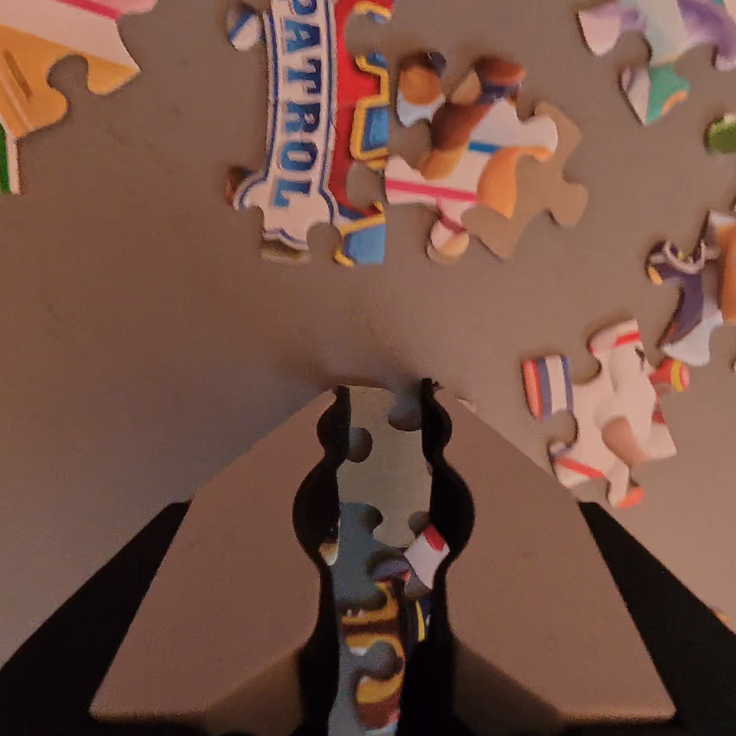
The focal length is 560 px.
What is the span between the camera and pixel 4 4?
0.164 m

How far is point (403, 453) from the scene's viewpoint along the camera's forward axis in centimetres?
15.6

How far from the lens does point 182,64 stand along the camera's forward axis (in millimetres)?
163

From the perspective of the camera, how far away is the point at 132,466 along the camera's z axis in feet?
0.520

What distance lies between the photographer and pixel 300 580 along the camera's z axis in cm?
7.6

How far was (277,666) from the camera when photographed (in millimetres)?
63

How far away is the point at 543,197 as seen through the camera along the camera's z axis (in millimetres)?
158

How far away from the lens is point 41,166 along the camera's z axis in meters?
0.163

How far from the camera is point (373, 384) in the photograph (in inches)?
6.21
